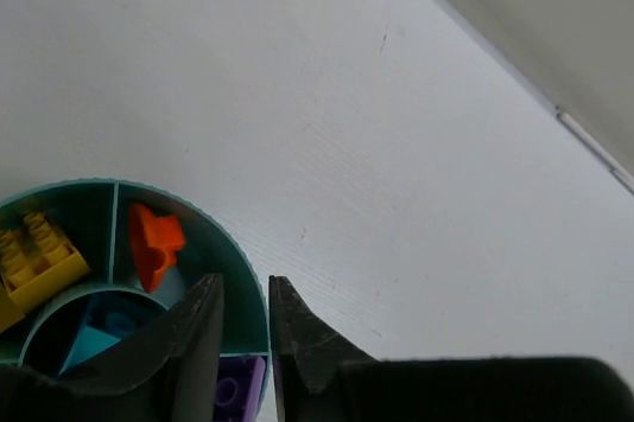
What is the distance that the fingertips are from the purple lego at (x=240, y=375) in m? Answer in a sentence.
The distance separating the purple lego at (x=240, y=375) from the fingertips is 0.079 meters.
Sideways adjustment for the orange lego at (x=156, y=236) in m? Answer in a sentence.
The side offset from the fingertips to the orange lego at (x=156, y=236) works out to 0.038 meters to the left.
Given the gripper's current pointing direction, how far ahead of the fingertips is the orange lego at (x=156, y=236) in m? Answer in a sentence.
The gripper's remaining advance to be level with the orange lego at (x=156, y=236) is 0.040 meters.
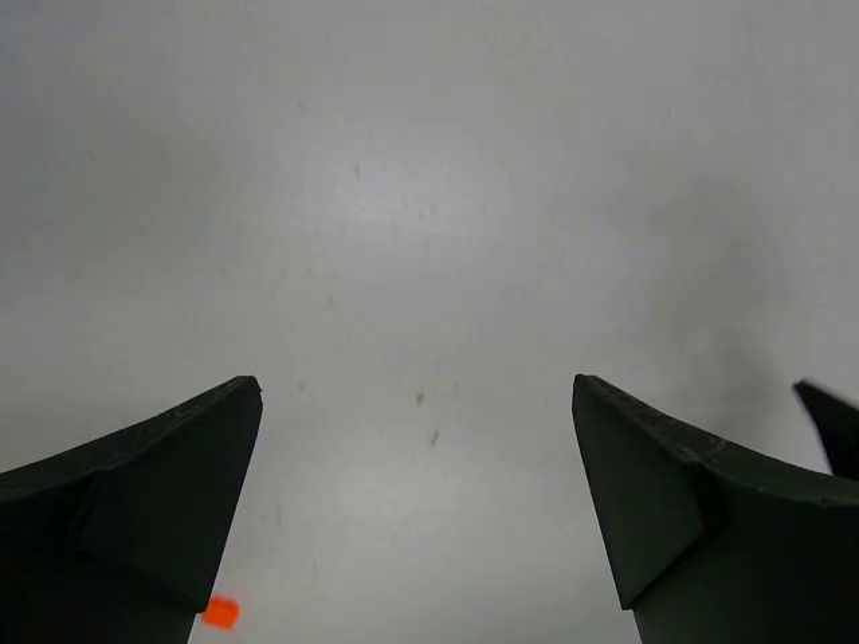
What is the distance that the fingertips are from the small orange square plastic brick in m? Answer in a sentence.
The distance separating the small orange square plastic brick from the fingertips is 0.208 meters.
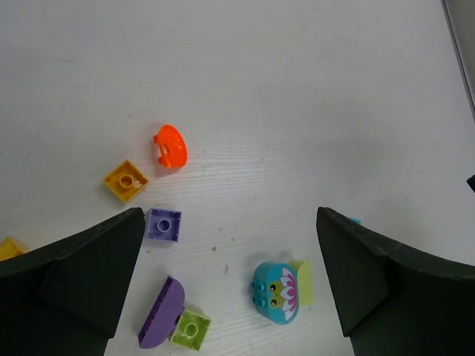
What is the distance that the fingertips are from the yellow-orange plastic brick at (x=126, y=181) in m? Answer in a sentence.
The distance separating the yellow-orange plastic brick at (x=126, y=181) from the fingertips is 0.176 meters.
